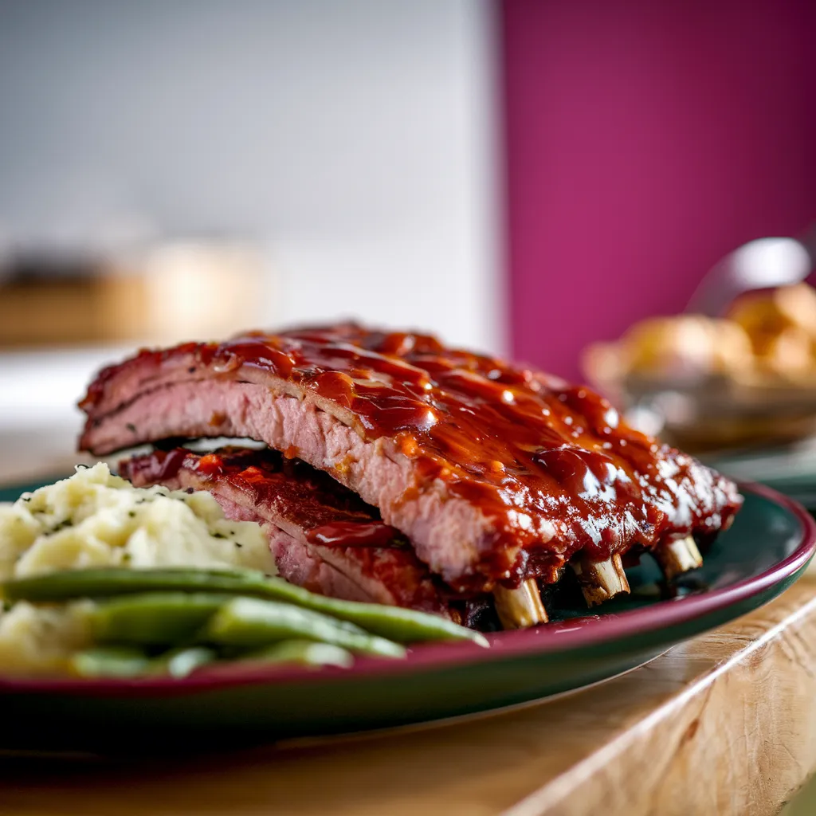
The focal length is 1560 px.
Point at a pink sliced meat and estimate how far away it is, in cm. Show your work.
Location: (303, 523)
Endpoints: (156, 450), (454, 614)
Size in pixels = sqrt((454 - 156)^2 + (614 - 450)^2) = 340 px
Actual size: about 9.6 cm
Distance from the camera = focal length * actual size / size in pixels = 1560 * 9.6 / 340 = 44.0 cm
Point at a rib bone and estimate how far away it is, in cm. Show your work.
Location: (519, 606)
Endpoints: (494, 600), (546, 611)
Size in pixels = sqrt((546 - 494)^2 + (611 - 600)^2) = 53 px
Actual size: about 1.4 cm
Distance from the camera = focal length * actual size / size in pixels = 1560 * 1.4 / 53 = 41.2 cm
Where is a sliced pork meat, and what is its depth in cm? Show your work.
Location: (428, 446)
Endpoints: (109, 368), (731, 515)
Size in pixels = sqrt((731 - 109)^2 + (515 - 368)^2) = 639 px
Actual size: about 18.9 cm
Distance from the camera = focal length * actual size / size in pixels = 1560 * 18.9 / 639 = 46.1 cm
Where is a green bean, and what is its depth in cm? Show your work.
Location: (286, 626)
Endpoints: (209, 618), (404, 648)
Size in pixels = sqrt((404 - 209)^2 + (648 - 618)^2) = 197 px
Actual size: about 4.4 cm
Distance from the camera = focal length * actual size / size in pixels = 1560 * 4.4 / 197 = 34.8 cm
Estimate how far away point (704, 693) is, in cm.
40.4
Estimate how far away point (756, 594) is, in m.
0.402
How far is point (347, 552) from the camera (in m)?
0.420
